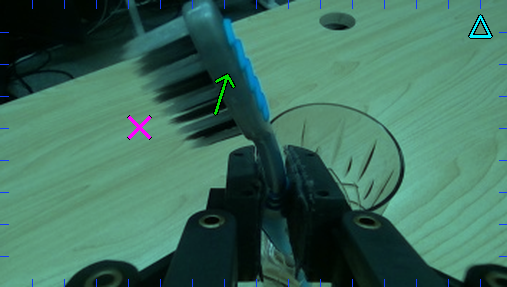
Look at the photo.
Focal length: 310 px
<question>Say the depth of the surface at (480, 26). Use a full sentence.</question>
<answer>The z-distance from the camera to the surface at (480, 26) is 0.431 m.</answer>
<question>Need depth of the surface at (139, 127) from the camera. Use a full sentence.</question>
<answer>The distance between the camera and the surface at (139, 127) comes out to 0.328 m.</answer>
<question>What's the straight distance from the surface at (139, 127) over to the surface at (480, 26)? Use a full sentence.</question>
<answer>Between the surface at (139, 127) and the surface at (480, 26), the distance is 0.458 m.</answer>
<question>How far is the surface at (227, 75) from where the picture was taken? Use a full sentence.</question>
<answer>The distance from the camera to the surface at (227, 75) is 0.068 m.</answer>
